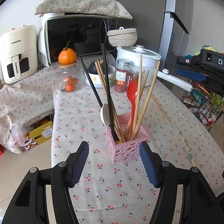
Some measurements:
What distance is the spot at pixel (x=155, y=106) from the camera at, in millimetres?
Approximately 434 millimetres
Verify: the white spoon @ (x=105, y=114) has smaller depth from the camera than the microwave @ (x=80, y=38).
Yes
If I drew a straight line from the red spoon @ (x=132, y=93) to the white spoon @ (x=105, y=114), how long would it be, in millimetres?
Approximately 79 millimetres
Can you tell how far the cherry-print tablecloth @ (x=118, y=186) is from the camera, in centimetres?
Approximately 20.3 centimetres
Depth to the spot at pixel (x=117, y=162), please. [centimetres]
Approximately 24.8 centimetres
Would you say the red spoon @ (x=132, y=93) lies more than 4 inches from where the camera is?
Yes
